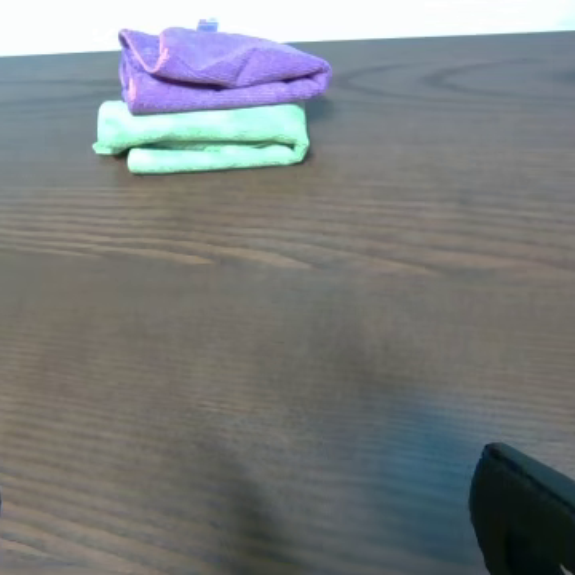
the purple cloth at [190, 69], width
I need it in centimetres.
5.4
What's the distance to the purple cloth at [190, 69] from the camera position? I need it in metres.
0.366
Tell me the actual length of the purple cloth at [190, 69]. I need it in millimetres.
155
